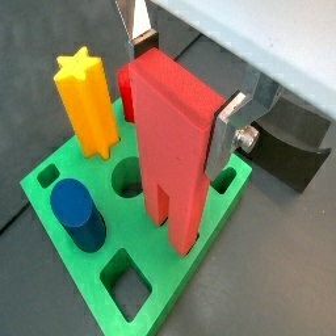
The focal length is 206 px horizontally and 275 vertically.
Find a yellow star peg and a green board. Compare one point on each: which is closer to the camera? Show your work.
Yellow star peg: pixel (87, 104), depth ≈ 23.9 cm
Green board: pixel (152, 308), depth ≈ 20.6 cm
Comparison: 20.6 < 23.9
Answer: green board
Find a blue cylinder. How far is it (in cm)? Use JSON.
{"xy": [77, 214], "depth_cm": 20.1}
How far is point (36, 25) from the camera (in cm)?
32.9
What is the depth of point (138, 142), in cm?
18.4
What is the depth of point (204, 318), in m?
0.244
